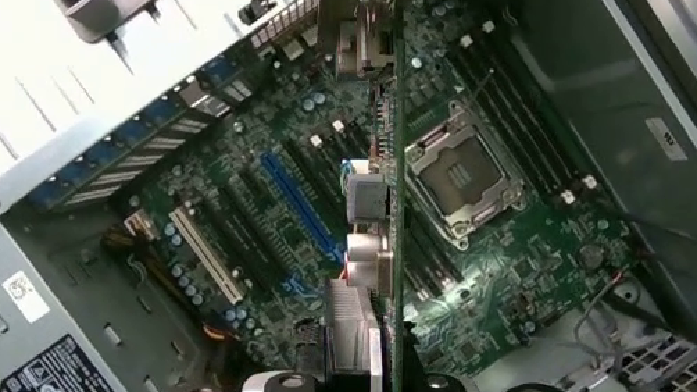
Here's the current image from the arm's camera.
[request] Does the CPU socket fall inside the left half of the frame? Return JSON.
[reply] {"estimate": "no"}
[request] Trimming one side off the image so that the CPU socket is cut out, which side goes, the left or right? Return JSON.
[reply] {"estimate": "right"}
